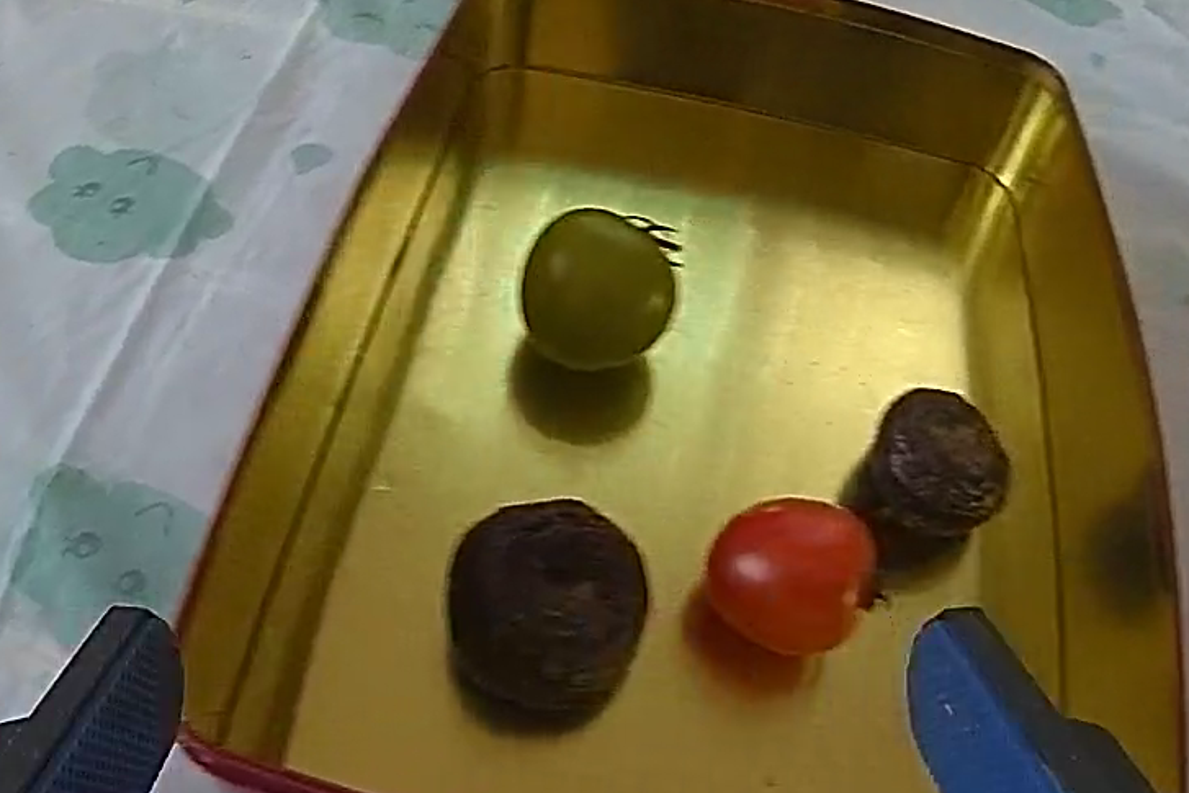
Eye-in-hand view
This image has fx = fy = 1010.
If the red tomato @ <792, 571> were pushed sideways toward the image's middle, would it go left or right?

left

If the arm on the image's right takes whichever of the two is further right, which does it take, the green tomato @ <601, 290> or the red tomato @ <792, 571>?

the red tomato

